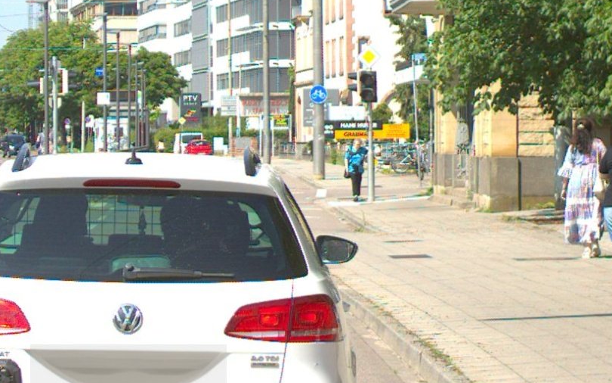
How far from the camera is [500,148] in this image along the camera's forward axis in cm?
5219

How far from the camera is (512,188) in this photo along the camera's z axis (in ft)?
163

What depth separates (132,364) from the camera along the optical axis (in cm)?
903

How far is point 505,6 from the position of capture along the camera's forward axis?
43.2 metres

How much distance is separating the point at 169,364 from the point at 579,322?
34.5ft

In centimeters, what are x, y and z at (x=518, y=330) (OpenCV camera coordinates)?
(152, 98, 1855)

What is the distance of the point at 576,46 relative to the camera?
4297 centimetres

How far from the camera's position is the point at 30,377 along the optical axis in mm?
9007

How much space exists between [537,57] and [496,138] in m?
9.23

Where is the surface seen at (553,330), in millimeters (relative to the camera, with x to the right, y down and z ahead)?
(1749, 973, 18403)

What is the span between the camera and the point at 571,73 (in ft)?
143

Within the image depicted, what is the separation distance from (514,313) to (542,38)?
25014 millimetres

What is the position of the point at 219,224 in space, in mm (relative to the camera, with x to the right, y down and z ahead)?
(-306, 116, 9183)

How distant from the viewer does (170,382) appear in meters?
9.01

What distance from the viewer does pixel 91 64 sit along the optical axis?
201 feet

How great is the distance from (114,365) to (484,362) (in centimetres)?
744
